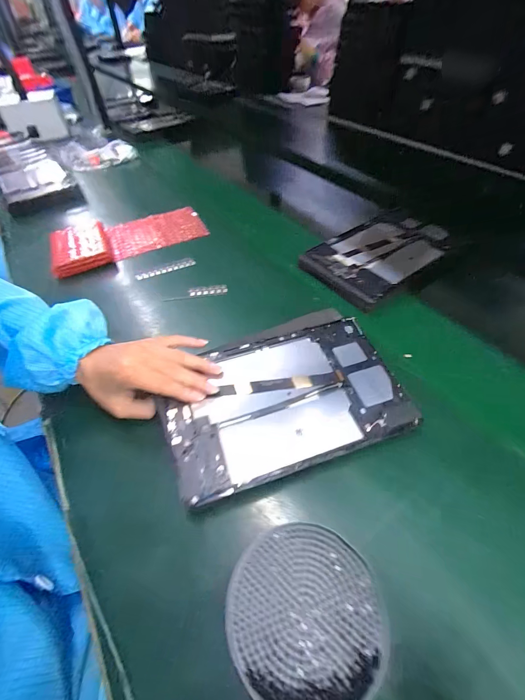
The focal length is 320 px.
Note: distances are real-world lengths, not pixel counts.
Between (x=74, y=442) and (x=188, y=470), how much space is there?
0.157 meters

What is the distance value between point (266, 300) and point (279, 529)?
31.6 centimetres

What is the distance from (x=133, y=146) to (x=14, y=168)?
0.314 metres

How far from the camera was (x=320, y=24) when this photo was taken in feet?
4.729

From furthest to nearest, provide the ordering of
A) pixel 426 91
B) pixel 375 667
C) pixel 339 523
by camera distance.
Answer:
pixel 426 91
pixel 339 523
pixel 375 667

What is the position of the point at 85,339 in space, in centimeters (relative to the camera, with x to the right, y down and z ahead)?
(-19.2, -1.2, 34.3)

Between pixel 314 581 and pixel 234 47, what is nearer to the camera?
pixel 314 581

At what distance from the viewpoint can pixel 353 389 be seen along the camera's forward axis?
33.5 cm

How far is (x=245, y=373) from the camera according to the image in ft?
1.141

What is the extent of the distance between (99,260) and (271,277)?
0.304m

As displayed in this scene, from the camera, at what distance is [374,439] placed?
0.305 m

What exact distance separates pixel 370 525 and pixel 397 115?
1.104 metres

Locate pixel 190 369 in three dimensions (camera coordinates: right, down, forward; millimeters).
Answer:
(-76, 21, 332)

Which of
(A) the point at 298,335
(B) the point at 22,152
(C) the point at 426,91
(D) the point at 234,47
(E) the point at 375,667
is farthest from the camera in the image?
(D) the point at 234,47

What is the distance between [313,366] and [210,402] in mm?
120

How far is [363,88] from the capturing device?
98.1 cm

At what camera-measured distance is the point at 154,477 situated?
32.5 cm

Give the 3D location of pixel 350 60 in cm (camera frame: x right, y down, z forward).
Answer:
(27.8, -91.5, 99.8)

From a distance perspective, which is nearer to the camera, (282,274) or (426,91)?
(282,274)

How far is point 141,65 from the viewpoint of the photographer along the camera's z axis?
2.071m

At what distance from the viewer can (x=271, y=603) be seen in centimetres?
24.5

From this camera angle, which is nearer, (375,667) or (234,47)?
(375,667)

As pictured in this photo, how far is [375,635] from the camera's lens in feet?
0.751
